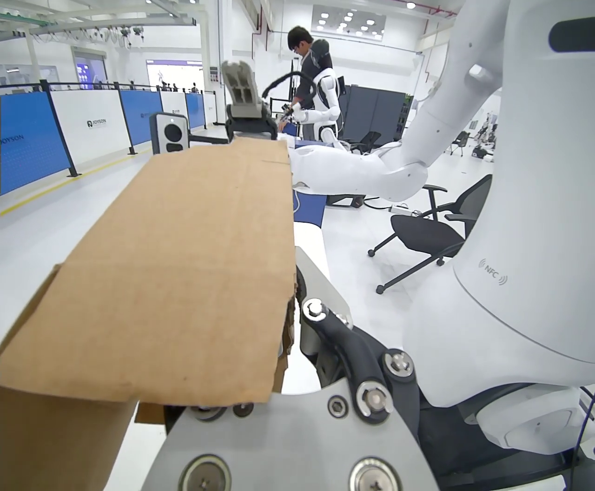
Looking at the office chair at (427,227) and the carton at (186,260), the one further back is the office chair.
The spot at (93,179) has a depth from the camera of 2.73 m.
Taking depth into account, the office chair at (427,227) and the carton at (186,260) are 1.69 m apart.
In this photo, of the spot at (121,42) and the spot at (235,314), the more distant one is the spot at (121,42).
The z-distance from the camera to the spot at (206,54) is 5.93 m.
